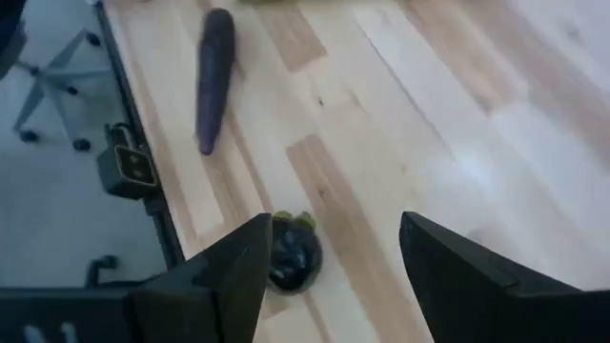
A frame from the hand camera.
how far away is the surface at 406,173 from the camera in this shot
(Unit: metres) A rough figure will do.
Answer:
0.28 metres
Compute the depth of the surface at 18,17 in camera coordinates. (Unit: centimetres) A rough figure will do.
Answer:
125 centimetres
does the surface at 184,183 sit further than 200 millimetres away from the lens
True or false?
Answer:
True
